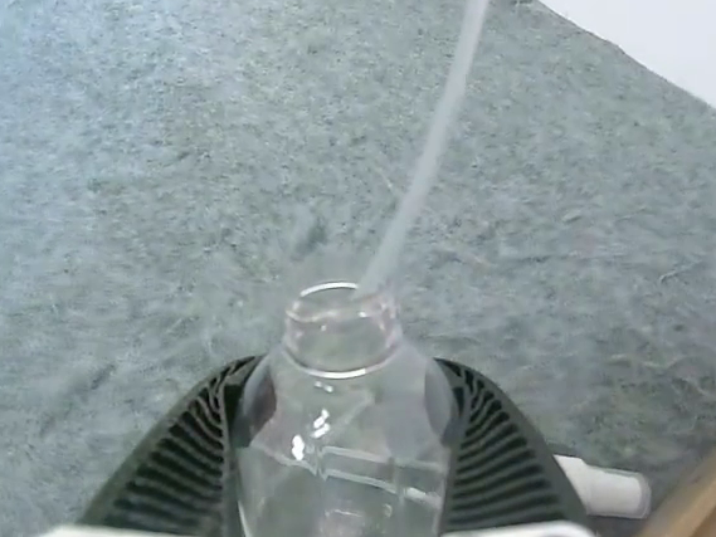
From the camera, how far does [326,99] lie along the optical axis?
0.355 meters

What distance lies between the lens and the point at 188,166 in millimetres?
320

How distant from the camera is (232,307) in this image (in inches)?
10.82

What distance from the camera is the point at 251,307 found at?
275mm

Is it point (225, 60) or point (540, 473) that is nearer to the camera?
point (540, 473)

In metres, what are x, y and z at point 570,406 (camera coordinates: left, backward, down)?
(-0.096, -0.255, 0.062)

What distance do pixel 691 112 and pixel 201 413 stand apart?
1.299 ft

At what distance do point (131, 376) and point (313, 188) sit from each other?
13.4cm

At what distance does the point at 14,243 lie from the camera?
0.288 metres

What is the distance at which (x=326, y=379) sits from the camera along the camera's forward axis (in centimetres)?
12.3

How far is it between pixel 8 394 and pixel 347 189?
18.6cm

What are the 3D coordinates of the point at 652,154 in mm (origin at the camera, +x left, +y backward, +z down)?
(-187, -354, -73)

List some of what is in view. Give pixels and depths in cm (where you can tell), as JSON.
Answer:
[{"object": "tube", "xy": [430, 156], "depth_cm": 33.3}, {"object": "clear bottle", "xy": [341, 437]}]

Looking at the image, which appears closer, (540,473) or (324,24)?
(540,473)

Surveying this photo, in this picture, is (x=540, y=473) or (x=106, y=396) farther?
(x=106, y=396)

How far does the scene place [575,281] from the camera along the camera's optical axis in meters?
0.293

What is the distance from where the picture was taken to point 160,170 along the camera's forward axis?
1.044ft

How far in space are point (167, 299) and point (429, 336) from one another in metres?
0.126
